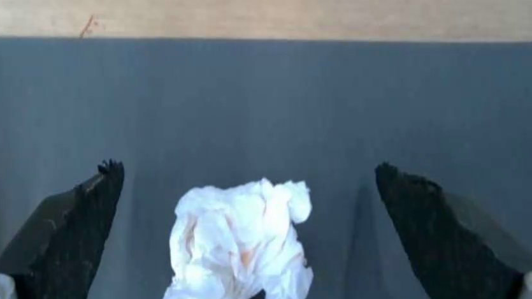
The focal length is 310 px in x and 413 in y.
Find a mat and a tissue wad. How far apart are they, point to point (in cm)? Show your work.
Mat: pixel (238, 102), depth ≈ 13.8 cm
Tissue wad: pixel (237, 262), depth ≈ 9.5 cm
Gap in the image plane ≈ 4.4 cm
Depth gap = 13.8 - 9.5 = 4.3 cm
Straight-line distance = √(gap in the image plane² + depth gap²) = √(4.4² + 4.3²) = 6.2 cm
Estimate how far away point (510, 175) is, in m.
0.129
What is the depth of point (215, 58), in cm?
14.5
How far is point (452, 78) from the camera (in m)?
0.143
